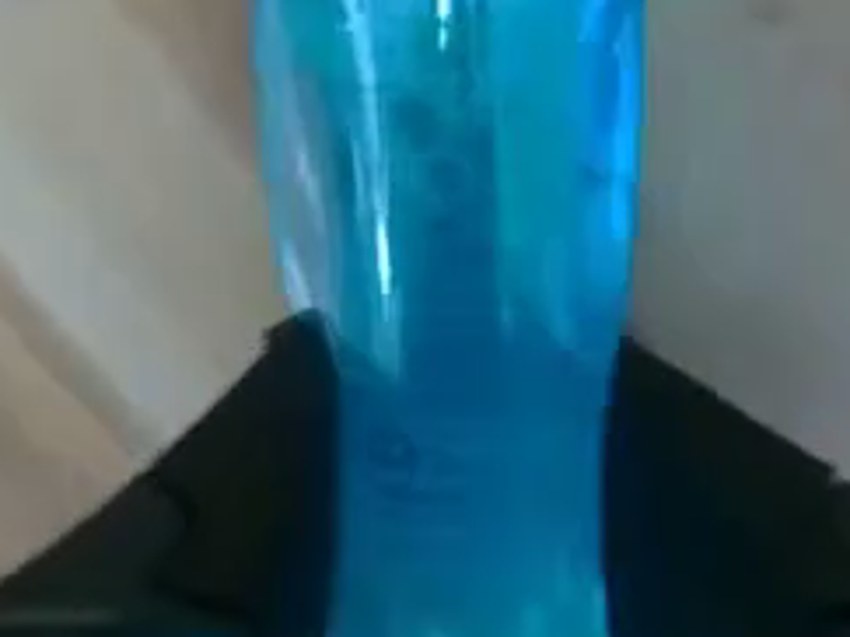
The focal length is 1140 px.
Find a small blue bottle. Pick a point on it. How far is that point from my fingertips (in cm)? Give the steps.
Where the fingertips would meet: pixel (465, 404), depth ≈ 11.0 cm
Small blue bottle: pixel (452, 267), depth ≈ 9.4 cm
Ahead = object depth − fingertip depth = 9.4 − 11.0 = -1.6 cm
Right of the fingertips ≈ -0.3 cm
Down from the fingertips ≈ -1.4 cm
Distance = √(ahead² + right² + down²) = √((-1.6)² + (-0.3)² + (-1.4)²) = 2.1 cm
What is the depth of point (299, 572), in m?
0.070
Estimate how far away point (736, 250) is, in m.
0.101
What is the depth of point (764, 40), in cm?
10.0
